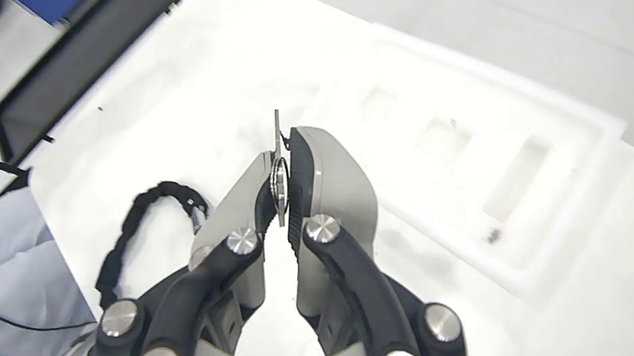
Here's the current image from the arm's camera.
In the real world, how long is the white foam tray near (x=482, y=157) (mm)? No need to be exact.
299 mm
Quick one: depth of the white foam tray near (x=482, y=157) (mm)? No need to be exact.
351 mm
